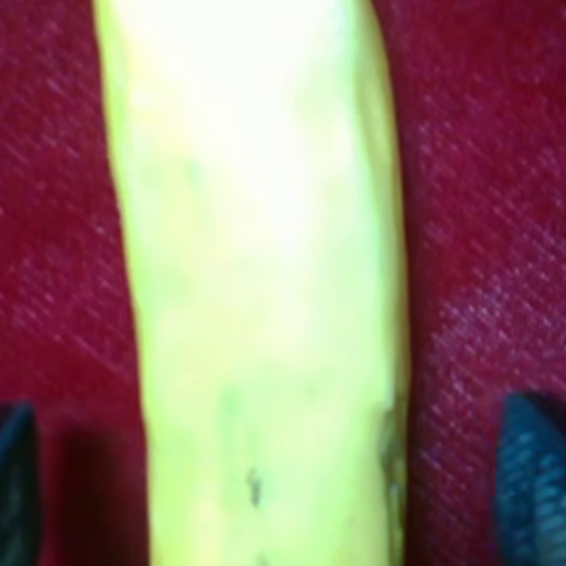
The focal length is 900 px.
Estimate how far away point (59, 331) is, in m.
0.14
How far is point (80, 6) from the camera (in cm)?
12.9
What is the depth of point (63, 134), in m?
0.13
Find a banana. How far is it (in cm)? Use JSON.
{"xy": [261, 247], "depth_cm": 9.8}
